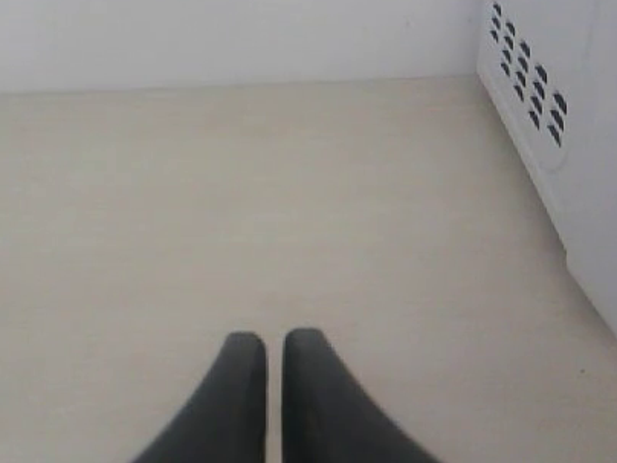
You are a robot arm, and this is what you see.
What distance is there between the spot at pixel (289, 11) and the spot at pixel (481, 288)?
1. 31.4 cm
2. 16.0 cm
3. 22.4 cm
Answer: 1
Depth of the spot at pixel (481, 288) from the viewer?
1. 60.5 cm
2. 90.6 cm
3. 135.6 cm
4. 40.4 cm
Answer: 4
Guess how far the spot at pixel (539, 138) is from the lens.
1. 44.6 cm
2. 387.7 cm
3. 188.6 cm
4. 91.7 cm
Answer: 1
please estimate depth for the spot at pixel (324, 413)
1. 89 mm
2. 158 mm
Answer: 1
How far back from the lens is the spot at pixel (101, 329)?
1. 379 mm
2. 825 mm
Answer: 1
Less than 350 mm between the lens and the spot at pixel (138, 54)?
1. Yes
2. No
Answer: 2
